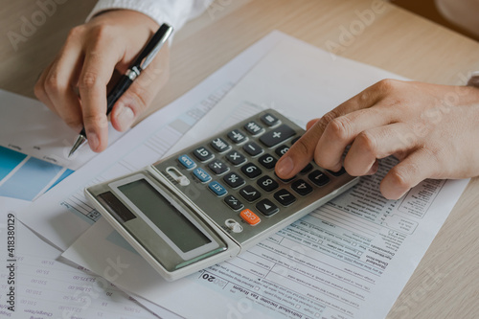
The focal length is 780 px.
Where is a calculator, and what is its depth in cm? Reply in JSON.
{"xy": [216, 195], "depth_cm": 55.9}
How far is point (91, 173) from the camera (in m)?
0.598
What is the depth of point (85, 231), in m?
0.554
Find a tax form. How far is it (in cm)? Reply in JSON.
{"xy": [315, 243], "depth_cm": 55.3}
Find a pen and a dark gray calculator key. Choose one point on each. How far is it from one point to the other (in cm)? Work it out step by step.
Pen: pixel (130, 75), depth ≈ 63.8 cm
Dark gray calculator key: pixel (277, 135), depth ≈ 60.8 cm
Gap in the image plane ≈ 12.8 cm
Depth gap = 63.8 - 60.8 = 3.0 cm
Straight-line distance = √(gap in the image plane² + depth gap²) = √(12.8² + 3.0²) = 13.1 cm
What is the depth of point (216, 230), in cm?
53.4
